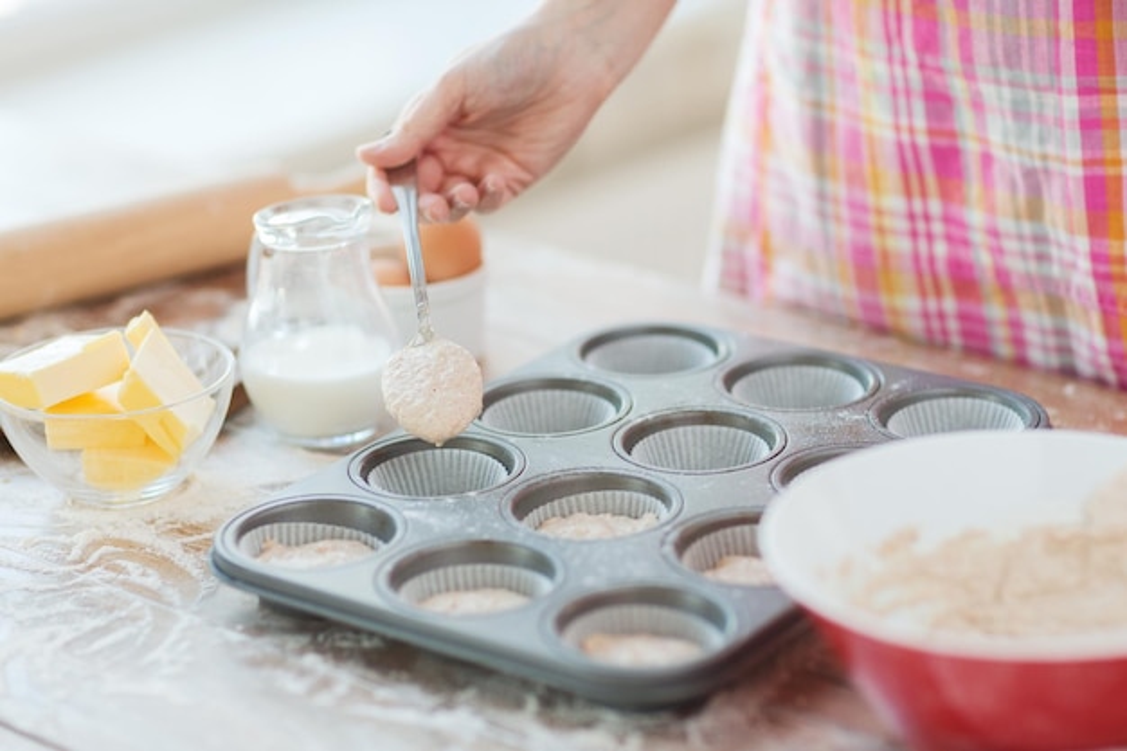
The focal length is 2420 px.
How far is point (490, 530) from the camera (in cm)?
100.7
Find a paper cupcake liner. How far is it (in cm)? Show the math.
Position in the image: (647, 624)
Edges: (558, 625), (724, 627)
Apparent size = sqrt((724 - 558)^2 + (627 - 625)^2) = 166 px
True size ≈ 6.5 cm
Depth = focal length * true size / apparent size = 2420 * 6.5 / 166 = 94.8 cm
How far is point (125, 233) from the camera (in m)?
1.343
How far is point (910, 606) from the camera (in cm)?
90.9
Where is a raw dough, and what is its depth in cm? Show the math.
Position in the image: (596, 524)
Edges: (537, 528), (656, 523)
Apparent size = sqrt((656 - 537)^2 + (528 - 523)^2) = 119 px
True size ≈ 5.1 cm
Depth = focal length * true size / apparent size = 2420 * 5.1 / 119 = 103.7 cm
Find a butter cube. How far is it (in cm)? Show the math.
Position in the image: (162, 389)
Edges: (135, 319), (184, 447)
Apparent size = sqrt((184 - 135)^2 + (447 - 319)^2) = 137 px
True size ≈ 6.2 cm
Depth = focal length * true size / apparent size = 2420 * 6.2 / 137 = 109.5 cm
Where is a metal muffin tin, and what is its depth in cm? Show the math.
Position in the image: (600, 460)
Edges: (218, 575), (1032, 402)
Apparent size = sqrt((1032 - 218)^2 + (575 - 402)^2) = 832 px
True size ≈ 35.9 cm
Depth = focal length * true size / apparent size = 2420 * 35.9 / 832 = 104.4 cm
